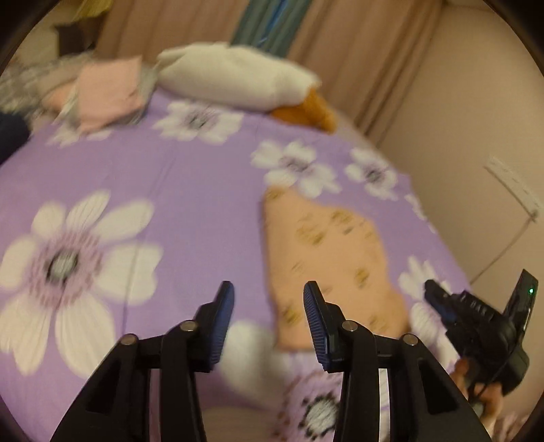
> How much depth separates the spot at pixel (280, 323) from the purple flowered bedspread located at (190, 190)? Report lengths in inches. Roughly is fine. Answer in JSON.
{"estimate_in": 4}
> hey which is further back, the spot at pixel (312, 64) or the spot at pixel (333, 170)
Answer in JSON.
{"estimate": "spot at pixel (312, 64)"}
> Say the depth of the spot at pixel (158, 207). Report lengths in inches. Roughly is fine. Answer in JSON.
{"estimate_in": 10}
